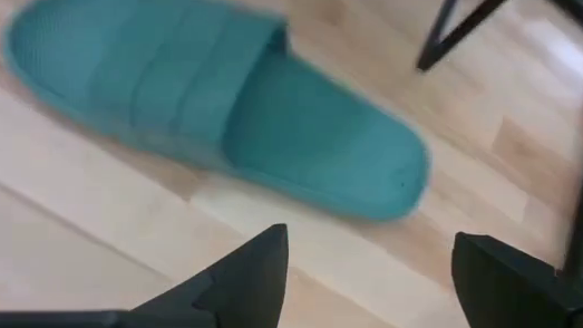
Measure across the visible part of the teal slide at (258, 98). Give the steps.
True size ≈ 25.3 cm
Opposite edges: (13, 19), (426, 153)
Size in pixels = √((426 - 13)² + (153 - 19)²) = 434 px
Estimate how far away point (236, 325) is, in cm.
6.5
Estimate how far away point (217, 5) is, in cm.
20.5
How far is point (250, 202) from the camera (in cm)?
24.3
